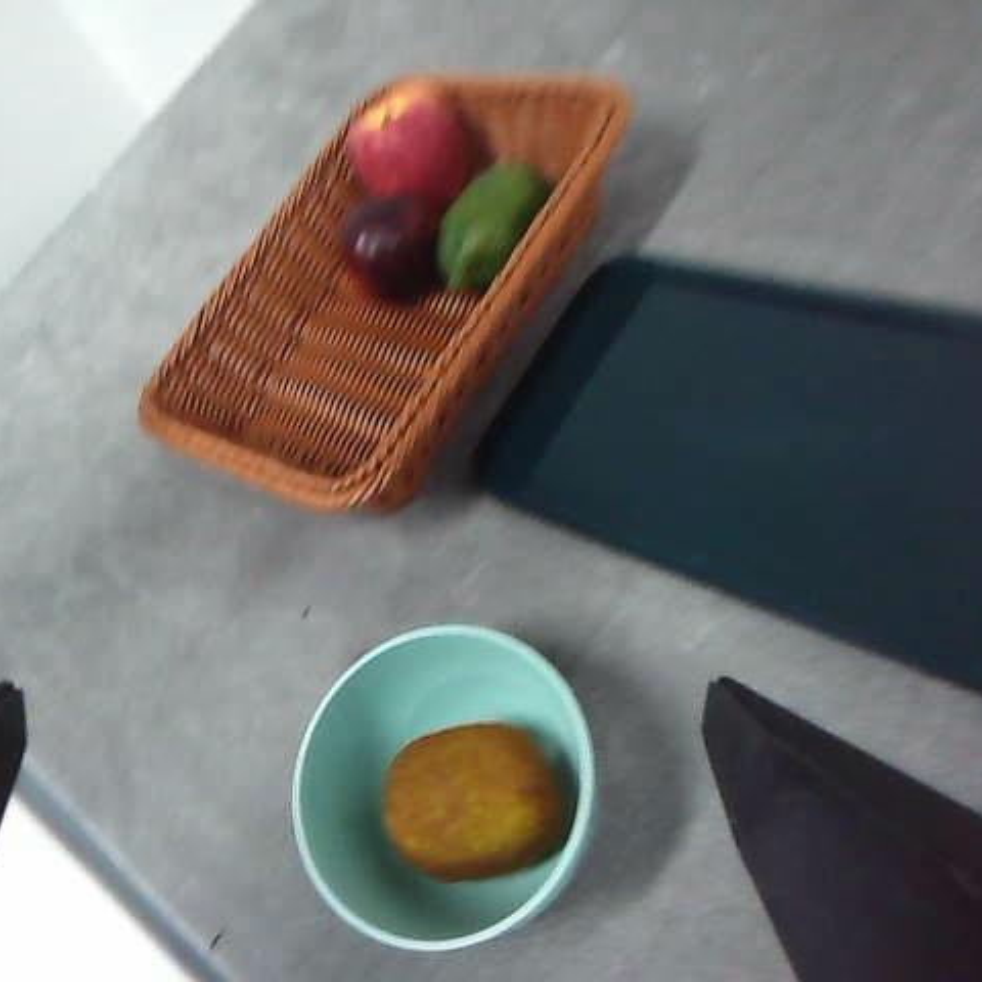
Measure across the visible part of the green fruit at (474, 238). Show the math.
Real span: about 7.6 cm
Edge pixels: (445, 285), (522, 163)
Apparent span = sqrt((522 - 445)^2 + (285 - 163)^2) = 144 px
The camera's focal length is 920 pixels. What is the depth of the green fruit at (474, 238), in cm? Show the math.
Depth = focal length * real span / apparent span = 920 * 7.6 / 144 = 48.6 cm
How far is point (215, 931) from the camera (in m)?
0.41
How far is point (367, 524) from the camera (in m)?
0.49
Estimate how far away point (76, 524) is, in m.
0.60
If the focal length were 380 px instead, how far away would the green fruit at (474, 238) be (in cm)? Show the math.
Depth = focal length * real span / apparent span = 380 * 7.6 / 144 = 20.1 cm
